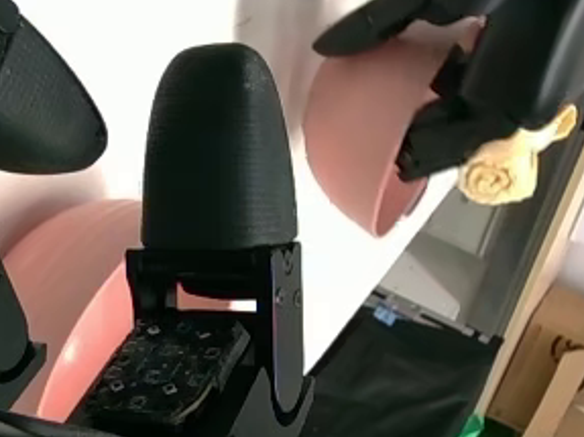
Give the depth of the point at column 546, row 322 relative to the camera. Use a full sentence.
In this image, the depth of the point at column 546, row 322 is roughly 211.2 cm.

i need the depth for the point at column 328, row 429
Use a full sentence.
The point at column 328, row 429 is at a depth of 105.9 cm.

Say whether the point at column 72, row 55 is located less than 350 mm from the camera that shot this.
Yes.

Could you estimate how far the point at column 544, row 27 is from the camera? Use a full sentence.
The distance between the lens and the point at column 544, row 27 is 32.0 cm.

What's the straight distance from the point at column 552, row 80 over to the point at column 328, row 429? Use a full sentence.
The distance from the point at column 552, row 80 to the point at column 328, row 429 is 80.5 cm.

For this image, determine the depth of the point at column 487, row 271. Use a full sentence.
Relative to the camera, the point at column 487, row 271 sits at a depth of 190.7 cm.

